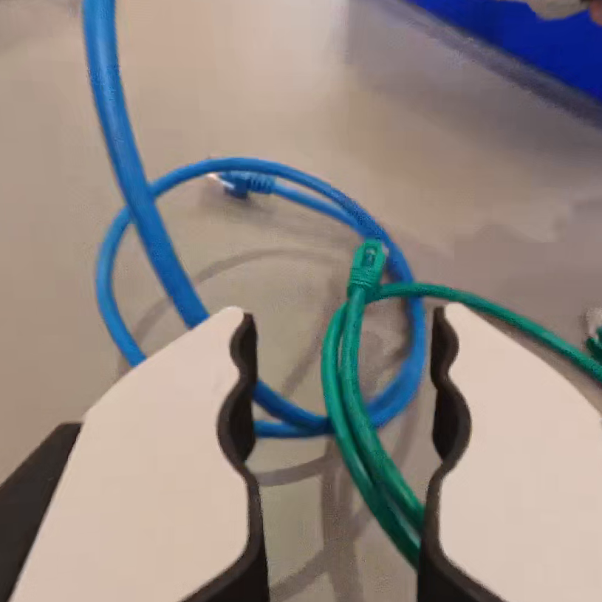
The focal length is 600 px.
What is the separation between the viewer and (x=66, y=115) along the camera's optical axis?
0.355 m

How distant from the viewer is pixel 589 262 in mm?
315

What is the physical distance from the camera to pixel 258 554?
0.070 m

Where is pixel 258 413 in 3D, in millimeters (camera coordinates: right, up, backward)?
(-16, -48, -243)

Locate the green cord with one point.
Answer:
(357, 418)

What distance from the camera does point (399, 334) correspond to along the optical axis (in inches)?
10.80

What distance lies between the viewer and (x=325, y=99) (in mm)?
387

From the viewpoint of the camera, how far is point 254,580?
0.070 m

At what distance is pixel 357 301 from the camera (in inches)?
9.71

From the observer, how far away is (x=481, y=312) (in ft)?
0.942

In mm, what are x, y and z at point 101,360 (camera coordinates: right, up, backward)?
(-81, -27, -255)

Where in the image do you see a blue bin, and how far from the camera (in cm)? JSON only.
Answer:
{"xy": [562, 49], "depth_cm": 41.4}
